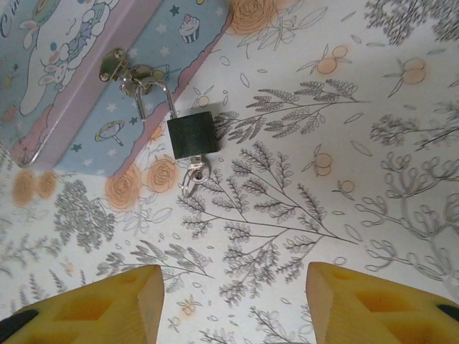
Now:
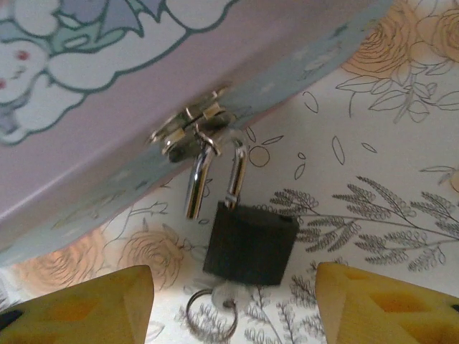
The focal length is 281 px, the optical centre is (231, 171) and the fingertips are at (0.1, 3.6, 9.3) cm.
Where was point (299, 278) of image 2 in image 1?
[236, 160]
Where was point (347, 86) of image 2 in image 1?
[243, 43]
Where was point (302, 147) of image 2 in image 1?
[224, 87]
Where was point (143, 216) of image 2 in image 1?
[155, 153]
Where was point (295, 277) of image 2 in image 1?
[233, 161]
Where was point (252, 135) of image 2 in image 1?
[197, 91]
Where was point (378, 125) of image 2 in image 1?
[265, 56]
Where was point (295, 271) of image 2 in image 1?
[232, 157]
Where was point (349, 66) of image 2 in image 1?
[241, 31]
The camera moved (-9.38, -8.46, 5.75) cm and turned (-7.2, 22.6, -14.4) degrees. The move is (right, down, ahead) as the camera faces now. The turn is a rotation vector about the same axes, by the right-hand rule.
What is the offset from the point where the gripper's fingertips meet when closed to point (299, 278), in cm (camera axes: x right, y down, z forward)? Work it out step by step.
In image 1: (236, 160)
Lens distortion: small
Without the rotation = (236, 160) rotated by (7.2, -22.6, 14.4) degrees = (128, 109)
Shift in x = 128 - 299 = -171 px
Pixels from centre = 128 - 231 = -103 px
Depth = (focal length * move right - pixels from centre * move ahead) / shift = (281 * (-9.38) - (-103) * 5.75) / (-171) = (-2635.78 - (-592.25)) / (-171) = -2043.53 / (-171) = 12.0 cm
Right of the camera = (x - centre x) * depth / focal length = (299 - 231) * 12.0 / 281 = 2.9 cm
Down from the camera = (y - centre y) * depth / focal length = (278 - 171) * 12.0 / 281 = 4.6 cm
Offset = (right, down, depth) - fingertips = (2.9, 4.6, 12.0) - (0.1, 3.6, 9.3) = (2.8, 1.0, 2.7) cm
Between the fingers? no
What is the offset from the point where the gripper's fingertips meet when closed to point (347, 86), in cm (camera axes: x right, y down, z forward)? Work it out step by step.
In image 1: (243, 43)
Lens distortion: small
Without the rotation = (243, 43) rotated by (7.2, -22.6, 14.4) degrees = (167, -16)
Shift in x = 167 - 347 = -180 px
Pixels from centre = 167 - 231 = -64 px
Depth = (focal length * move right - pixels from centre * move ahead) / shift = (281 * (-9.38) - (-64) * 5.75) / (-180) = (-2635.78 - (-368)) / (-180) = -2267.78 / (-180) = 12.6 cm
Right of the camera = (x - centre x) * depth / focal length = (347 - 231) * 12.6 / 281 = 5.2 cm
Down from the camera = (y - centre y) * depth / focal length = (86 - 171) * 12.6 / 281 = -3.8 cm
Offset = (right, down, depth) - fingertips = (5.2, -3.8, 12.6) - (0.1, 3.6, 9.3) = (5.1, -7.4, 3.3) cm
Between the fingers? no
